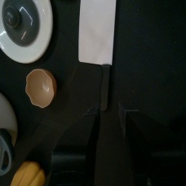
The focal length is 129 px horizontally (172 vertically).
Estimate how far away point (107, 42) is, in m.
0.193
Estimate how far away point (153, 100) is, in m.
0.199
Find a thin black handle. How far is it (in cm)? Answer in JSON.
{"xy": [103, 84], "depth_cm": 20.3}
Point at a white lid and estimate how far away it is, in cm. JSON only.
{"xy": [23, 19], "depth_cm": 18.4}
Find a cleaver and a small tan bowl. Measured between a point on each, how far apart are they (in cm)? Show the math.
Cleaver: at (98, 26), depth ≈ 19.1 cm
Small tan bowl: at (39, 86), depth ≈ 19.9 cm
Difference in the image plane ≈ 11.3 cm
Depth difference = 19.9 - 19.1 = 0.8 cm
Distance = √(difference in the image plane² + depth difference²) = √(11.3² + 0.8²) = 11.3 cm
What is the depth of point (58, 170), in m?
0.071
